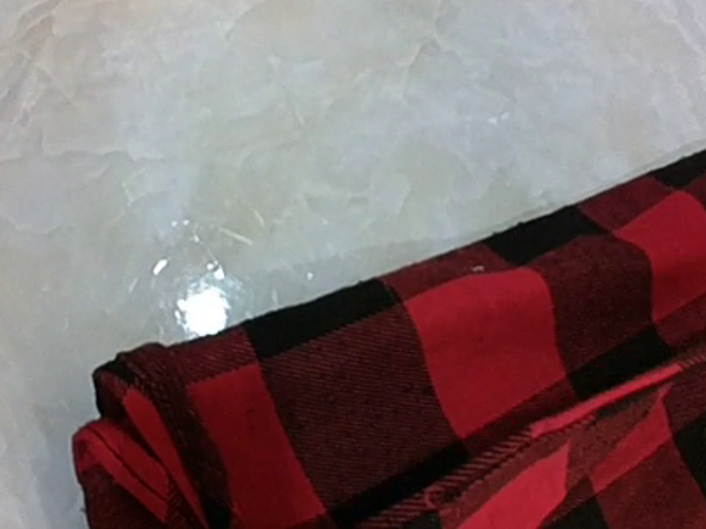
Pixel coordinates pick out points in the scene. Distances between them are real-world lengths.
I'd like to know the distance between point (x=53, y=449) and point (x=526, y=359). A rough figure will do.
14 cm
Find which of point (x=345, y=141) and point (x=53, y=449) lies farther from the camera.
point (x=345, y=141)
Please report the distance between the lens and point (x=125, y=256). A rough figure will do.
16 cm
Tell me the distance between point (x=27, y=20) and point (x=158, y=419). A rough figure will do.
14 cm
